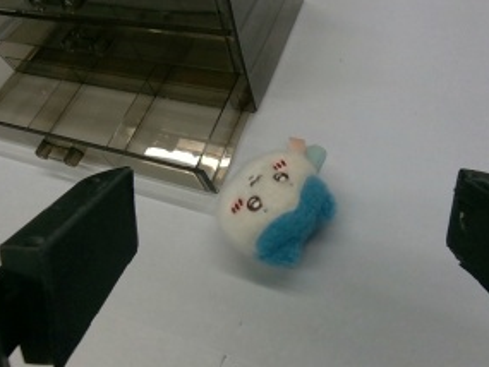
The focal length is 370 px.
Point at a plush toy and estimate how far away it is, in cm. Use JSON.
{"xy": [275, 199], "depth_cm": 18.6}
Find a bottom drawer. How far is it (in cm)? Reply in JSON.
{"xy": [148, 131], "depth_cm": 26.9}
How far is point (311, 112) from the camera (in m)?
0.257
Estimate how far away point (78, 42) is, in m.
0.256
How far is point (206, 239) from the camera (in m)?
0.219
